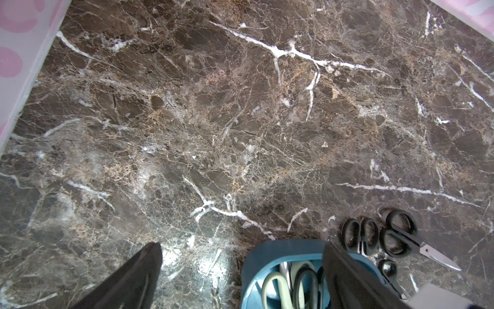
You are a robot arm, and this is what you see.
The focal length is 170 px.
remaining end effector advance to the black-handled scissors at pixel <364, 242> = 0.110 m
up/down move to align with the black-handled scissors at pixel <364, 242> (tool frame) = down: 0.137 m
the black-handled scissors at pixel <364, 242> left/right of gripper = right
